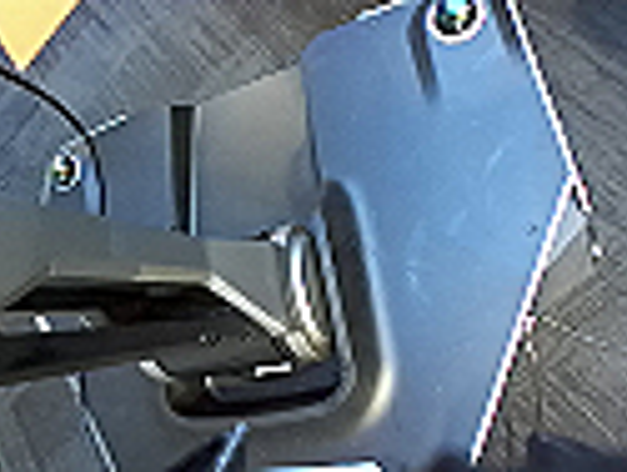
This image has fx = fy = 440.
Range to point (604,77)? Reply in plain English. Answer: About 59.0 cm.
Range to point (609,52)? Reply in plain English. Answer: About 59.4 cm.
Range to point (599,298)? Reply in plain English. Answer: About 54.9 cm.
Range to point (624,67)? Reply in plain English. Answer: About 58.4 cm.
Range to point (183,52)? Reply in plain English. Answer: About 86.8 cm.
